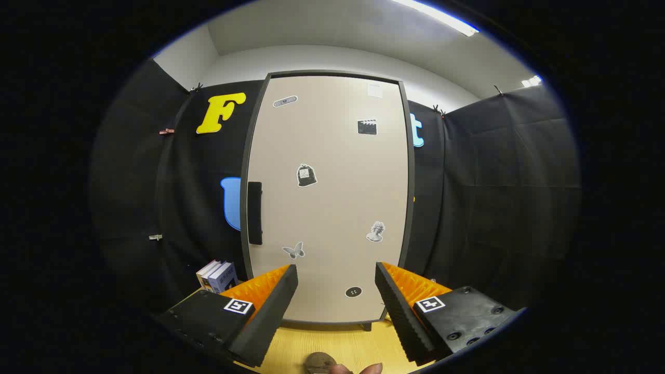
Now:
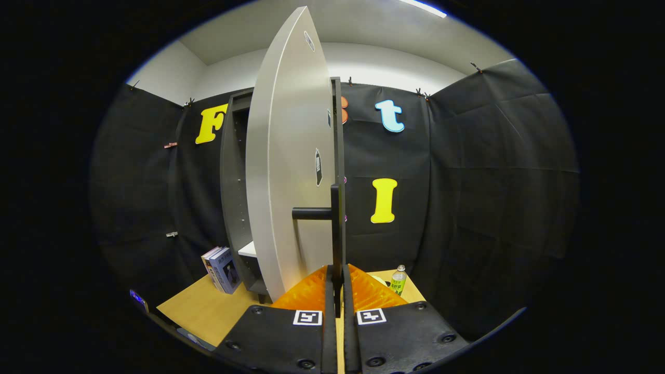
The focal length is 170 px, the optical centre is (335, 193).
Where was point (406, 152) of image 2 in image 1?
[423, 168]
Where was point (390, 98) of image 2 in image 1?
[412, 112]
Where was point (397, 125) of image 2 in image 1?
[418, 140]
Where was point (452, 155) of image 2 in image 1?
[466, 173]
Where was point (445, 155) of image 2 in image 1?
[459, 173]
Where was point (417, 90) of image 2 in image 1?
[435, 107]
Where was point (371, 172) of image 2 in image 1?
hidden
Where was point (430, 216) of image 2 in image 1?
[441, 232]
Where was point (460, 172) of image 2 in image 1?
[473, 189]
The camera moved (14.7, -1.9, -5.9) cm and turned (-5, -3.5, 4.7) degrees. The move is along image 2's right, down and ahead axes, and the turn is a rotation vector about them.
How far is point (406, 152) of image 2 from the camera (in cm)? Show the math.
Match in image 1: (423, 168)
Lens distortion: too large to triangulate
Estimated depth ≈ 94.5 cm
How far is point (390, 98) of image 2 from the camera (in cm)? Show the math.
Match in image 1: (412, 112)
Lens distortion: too large to triangulate
Estimated depth ≈ 92.1 cm
